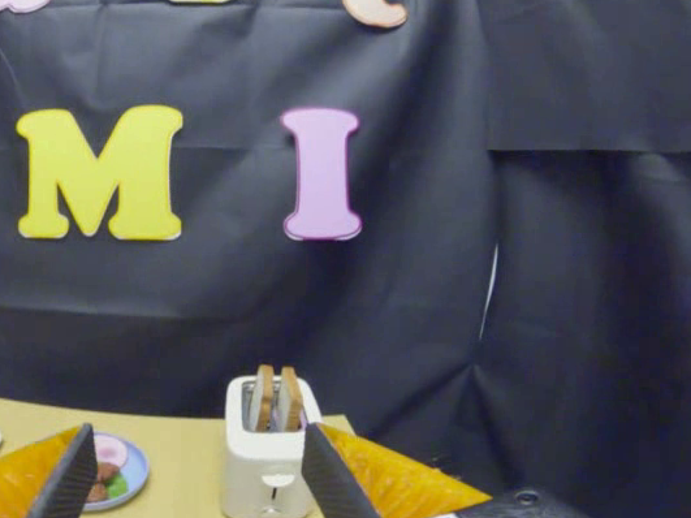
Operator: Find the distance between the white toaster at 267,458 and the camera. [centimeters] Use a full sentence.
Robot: The white toaster at 267,458 lies at roughly 41.4 centimeters from the camera.
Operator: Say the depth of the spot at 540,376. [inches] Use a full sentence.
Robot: Seen from the camera, the spot at 540,376 lies at a depth of 29.7 inches.
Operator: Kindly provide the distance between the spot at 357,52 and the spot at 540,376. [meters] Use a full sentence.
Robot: The spot at 357,52 and the spot at 540,376 are 0.850 meters apart.
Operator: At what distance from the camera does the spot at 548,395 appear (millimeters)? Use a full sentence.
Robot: From the viewpoint of this photo, the spot at 548,395 is 725 millimeters away.
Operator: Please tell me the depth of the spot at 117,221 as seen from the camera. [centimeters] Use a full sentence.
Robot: The spot at 117,221 lies at roughly 70.6 centimeters from the camera.
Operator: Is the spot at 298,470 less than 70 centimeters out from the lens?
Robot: yep
